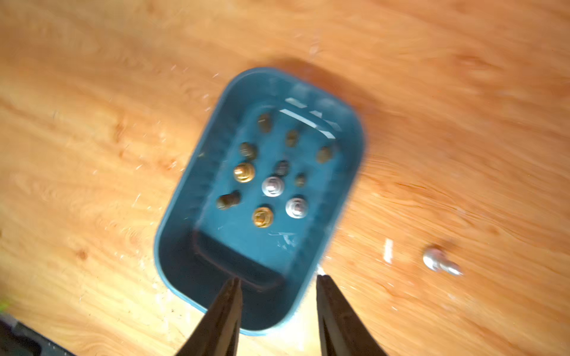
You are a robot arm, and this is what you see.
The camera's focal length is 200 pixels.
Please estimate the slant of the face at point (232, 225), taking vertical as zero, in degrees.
89
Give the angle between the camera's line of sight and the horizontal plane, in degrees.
87
